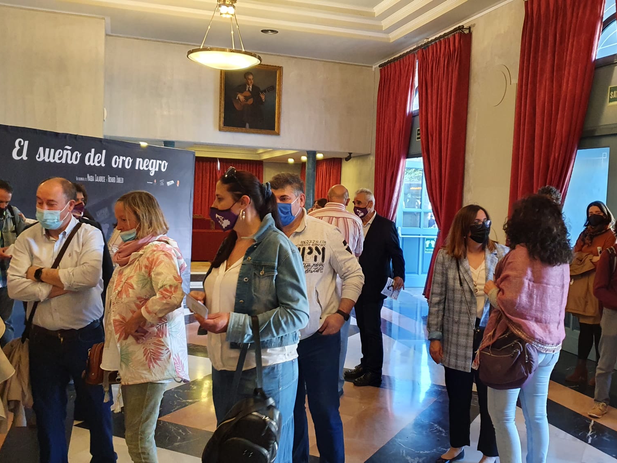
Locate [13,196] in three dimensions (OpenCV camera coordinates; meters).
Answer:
(-2.50, -0.30, 4.63)

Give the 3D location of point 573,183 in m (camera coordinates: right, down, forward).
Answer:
(2.93, -0.53, 5.69)

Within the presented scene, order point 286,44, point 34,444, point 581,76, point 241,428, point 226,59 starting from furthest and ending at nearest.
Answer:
1. point 286,44
2. point 226,59
3. point 581,76
4. point 34,444
5. point 241,428

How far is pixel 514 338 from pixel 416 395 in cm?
206

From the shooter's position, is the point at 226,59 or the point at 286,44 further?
the point at 286,44

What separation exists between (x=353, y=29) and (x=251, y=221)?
688 cm

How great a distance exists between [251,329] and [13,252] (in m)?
1.49

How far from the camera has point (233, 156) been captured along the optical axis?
606 inches

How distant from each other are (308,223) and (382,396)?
200 cm

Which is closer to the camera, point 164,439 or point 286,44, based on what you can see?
point 164,439

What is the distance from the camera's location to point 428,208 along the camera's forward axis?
963 centimetres

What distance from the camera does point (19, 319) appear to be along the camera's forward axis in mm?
4663

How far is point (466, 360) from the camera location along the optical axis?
2.75m

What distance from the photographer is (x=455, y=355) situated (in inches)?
110

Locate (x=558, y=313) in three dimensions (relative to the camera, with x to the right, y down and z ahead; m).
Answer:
(1.11, 0.36, 2.29)

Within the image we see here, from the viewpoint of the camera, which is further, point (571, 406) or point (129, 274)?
point (571, 406)

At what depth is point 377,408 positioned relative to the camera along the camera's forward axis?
3888 mm

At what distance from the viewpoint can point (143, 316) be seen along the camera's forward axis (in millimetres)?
2150

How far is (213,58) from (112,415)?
165 inches

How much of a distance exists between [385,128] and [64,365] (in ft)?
24.3

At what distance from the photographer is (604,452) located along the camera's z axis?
10.5ft

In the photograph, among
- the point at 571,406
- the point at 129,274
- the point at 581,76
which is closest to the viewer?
the point at 129,274

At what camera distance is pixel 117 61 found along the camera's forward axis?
28.1 feet
